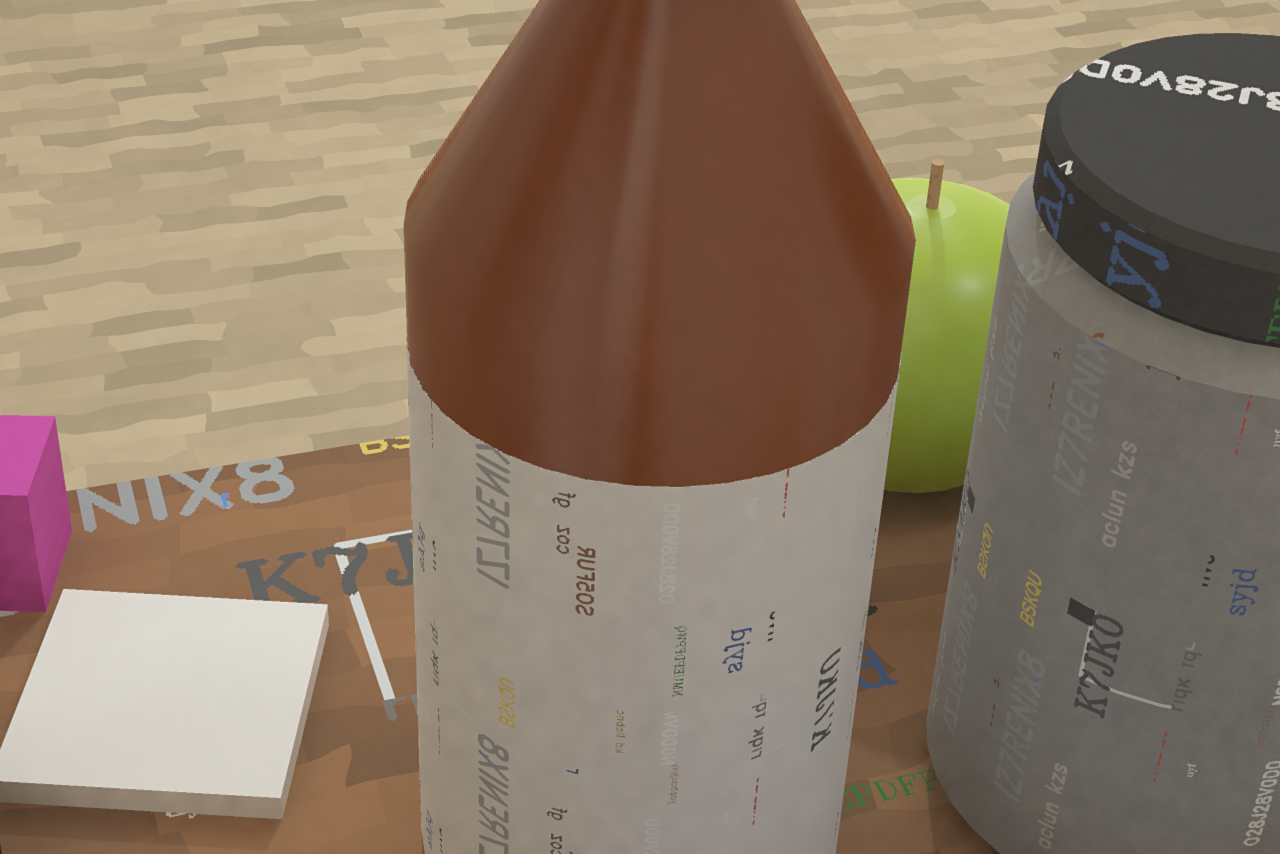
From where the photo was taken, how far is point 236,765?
386 millimetres

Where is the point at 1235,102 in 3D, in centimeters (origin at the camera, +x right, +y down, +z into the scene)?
(9.0, -4.9, 33.0)

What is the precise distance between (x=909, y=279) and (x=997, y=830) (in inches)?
4.86

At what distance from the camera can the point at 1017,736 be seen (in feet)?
1.181

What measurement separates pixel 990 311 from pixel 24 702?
0.643ft

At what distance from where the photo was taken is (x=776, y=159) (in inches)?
10.65

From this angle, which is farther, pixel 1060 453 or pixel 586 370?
pixel 1060 453

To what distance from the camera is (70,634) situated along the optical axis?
1.351 feet

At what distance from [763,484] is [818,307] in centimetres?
2.5

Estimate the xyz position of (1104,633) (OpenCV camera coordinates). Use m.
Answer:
(0.071, 0.032, 0.337)

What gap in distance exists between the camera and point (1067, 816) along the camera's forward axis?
0.360m

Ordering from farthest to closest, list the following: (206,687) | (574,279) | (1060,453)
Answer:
(206,687)
(1060,453)
(574,279)

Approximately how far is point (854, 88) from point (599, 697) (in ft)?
7.001

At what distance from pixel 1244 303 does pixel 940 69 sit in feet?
7.143

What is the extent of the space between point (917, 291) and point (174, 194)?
1810mm

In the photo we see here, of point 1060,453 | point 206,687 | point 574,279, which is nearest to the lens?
point 574,279

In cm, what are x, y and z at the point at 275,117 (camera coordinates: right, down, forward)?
(-38.0, -32.2, 228.3)

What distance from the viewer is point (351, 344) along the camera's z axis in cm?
195.4

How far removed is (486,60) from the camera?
7.889ft

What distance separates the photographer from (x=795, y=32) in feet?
0.901

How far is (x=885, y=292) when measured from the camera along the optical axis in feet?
0.929

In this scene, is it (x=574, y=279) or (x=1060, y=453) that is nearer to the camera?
(x=574, y=279)
